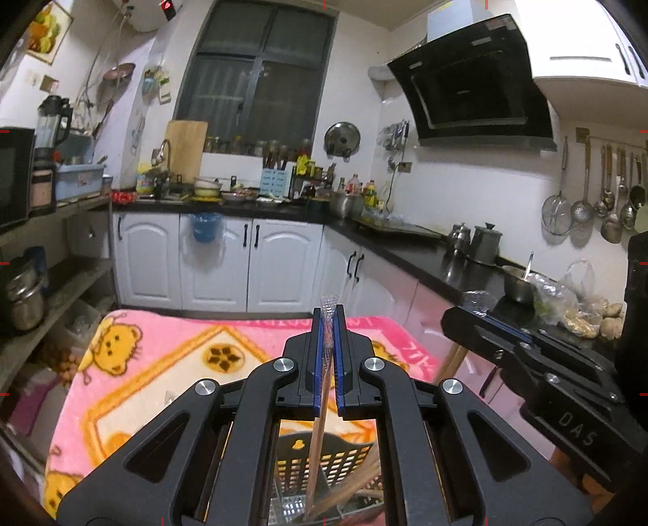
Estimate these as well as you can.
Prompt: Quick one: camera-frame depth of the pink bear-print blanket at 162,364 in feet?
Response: Approximately 1.2 ft.

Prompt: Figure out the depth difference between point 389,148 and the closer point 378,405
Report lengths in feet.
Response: Point 389,148 is farther by 5.5 ft.

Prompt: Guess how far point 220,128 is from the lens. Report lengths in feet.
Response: Around 5.4 ft.

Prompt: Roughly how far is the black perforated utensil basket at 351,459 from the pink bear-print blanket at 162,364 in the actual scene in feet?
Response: It's about 1.3 ft.

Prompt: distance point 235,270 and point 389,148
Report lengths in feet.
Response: About 4.7 ft apart.

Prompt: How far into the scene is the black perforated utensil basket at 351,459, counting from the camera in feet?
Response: It's roughly 0.7 ft from the lens.

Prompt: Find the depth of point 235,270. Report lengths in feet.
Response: Looks like 4.5 ft.

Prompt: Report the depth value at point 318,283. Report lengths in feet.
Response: The depth is 4.9 ft.

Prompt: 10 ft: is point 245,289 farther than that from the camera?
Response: no

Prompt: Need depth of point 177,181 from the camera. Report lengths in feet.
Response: I'd say 4.9 ft.

